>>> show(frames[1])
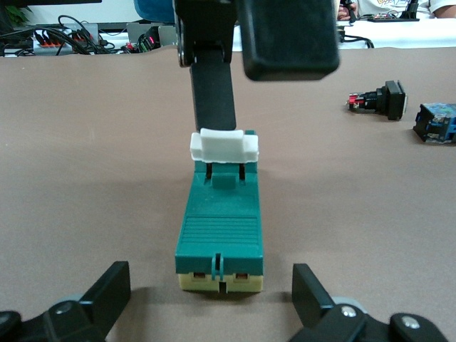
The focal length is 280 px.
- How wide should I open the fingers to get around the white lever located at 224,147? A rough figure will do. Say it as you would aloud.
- twenty-one millimetres
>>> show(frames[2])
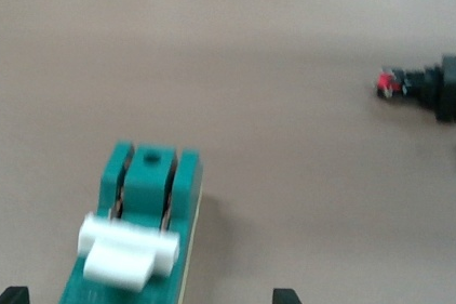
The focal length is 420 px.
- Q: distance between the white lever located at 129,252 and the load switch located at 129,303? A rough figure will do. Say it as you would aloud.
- nineteen millimetres
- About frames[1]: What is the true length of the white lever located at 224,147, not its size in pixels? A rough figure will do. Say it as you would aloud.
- forty-four millimetres
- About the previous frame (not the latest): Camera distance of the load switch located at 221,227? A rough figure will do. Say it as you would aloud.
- one hundred forty-six millimetres
